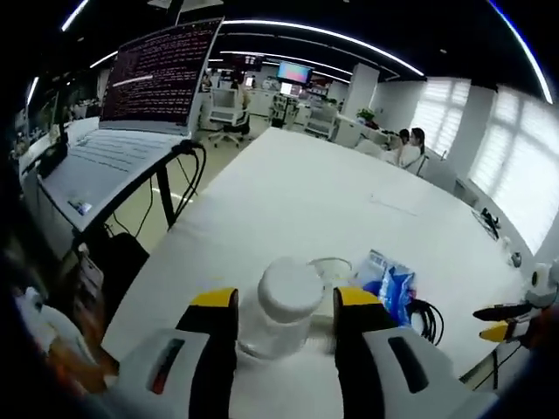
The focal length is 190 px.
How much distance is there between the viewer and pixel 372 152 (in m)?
2.166

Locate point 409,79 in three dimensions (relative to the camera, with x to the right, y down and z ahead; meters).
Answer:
(3.673, -3.809, 3.536)

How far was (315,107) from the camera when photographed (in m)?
2.798

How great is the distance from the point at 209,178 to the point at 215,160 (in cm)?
48.2

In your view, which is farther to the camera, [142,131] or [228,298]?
[142,131]

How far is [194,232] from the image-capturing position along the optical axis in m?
0.312

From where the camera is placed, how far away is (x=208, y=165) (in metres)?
2.151

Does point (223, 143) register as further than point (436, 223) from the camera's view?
Yes

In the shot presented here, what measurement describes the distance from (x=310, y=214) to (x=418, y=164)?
237.6 centimetres

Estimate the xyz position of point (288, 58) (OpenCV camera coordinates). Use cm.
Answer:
(11.1, -499.9, 470.2)

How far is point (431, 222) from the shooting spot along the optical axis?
1.844 ft

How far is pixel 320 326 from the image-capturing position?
0.729ft

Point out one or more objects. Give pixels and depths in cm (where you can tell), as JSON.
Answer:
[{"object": "table", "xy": [297, 192], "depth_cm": 49.9}, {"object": "white bottle", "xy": [288, 305], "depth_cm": 6.9}, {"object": "glass", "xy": [331, 266]}]

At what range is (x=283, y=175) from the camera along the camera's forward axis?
55.7cm

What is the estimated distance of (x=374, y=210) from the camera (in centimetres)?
51.4

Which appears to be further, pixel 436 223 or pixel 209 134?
pixel 209 134

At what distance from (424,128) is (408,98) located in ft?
4.646
